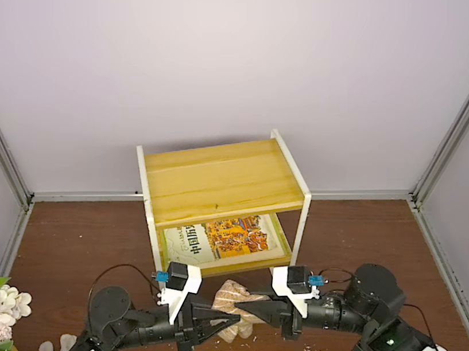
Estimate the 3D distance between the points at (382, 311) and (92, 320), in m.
0.388
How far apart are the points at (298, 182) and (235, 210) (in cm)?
12.7
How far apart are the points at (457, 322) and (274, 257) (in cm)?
48.6
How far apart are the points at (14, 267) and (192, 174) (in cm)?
58.5
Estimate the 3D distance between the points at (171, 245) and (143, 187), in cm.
18.9
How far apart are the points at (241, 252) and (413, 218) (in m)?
0.607
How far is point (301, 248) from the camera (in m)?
0.854
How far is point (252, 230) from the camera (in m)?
0.927
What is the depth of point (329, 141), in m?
1.114
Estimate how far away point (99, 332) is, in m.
0.560
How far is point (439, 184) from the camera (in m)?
1.193
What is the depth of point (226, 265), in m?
0.872
